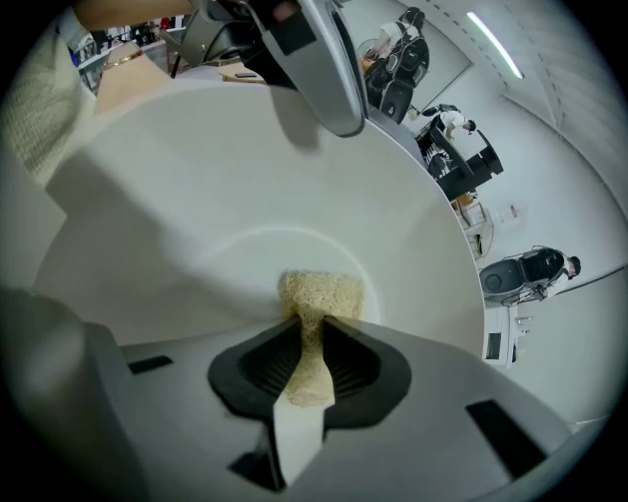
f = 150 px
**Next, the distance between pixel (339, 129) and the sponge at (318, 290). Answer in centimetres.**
Around 11.7 centimetres, point to point.

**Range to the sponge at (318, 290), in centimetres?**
Roughly 11.9 centimetres from the viewpoint.

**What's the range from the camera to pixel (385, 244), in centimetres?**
14.3 centimetres from the camera.

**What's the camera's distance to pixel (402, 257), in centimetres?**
Looks like 14.0 centimetres.

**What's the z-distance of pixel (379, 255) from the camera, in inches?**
About 5.8 inches.

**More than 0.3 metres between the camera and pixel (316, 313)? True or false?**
false

